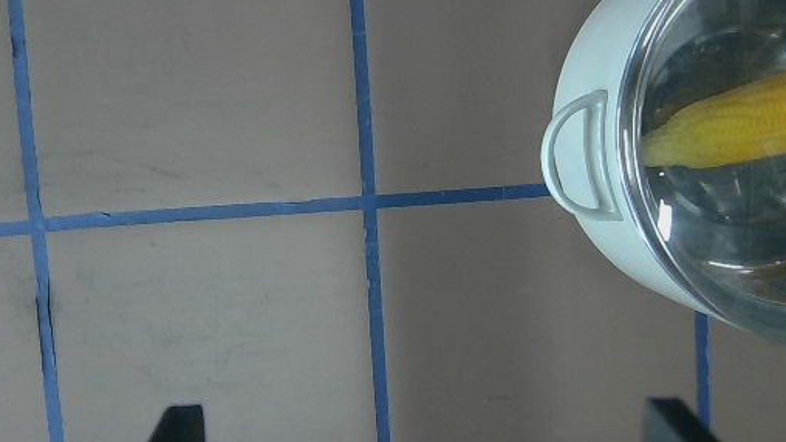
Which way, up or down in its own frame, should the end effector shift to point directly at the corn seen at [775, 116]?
Up.
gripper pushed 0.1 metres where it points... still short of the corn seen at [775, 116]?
Yes.
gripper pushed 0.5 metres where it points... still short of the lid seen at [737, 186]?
No.
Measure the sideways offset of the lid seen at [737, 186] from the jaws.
23.4 centimetres right.
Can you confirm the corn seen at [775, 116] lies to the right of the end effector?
Yes.
